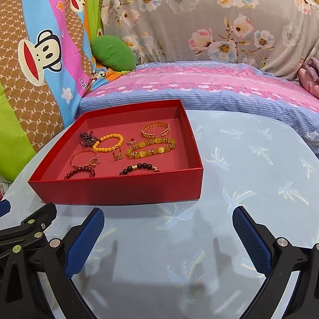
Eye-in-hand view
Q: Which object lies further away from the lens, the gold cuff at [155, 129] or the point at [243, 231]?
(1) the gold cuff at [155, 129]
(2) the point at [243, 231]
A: 1
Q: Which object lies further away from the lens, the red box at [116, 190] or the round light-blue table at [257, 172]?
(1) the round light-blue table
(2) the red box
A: 1
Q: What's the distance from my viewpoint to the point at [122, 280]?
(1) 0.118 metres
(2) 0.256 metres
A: 1
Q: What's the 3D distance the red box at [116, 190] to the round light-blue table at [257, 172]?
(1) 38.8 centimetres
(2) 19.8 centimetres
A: 2
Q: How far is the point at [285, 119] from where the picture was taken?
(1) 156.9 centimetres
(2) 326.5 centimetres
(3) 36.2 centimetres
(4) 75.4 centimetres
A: 3
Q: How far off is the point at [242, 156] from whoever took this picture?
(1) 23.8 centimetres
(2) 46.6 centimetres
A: 1
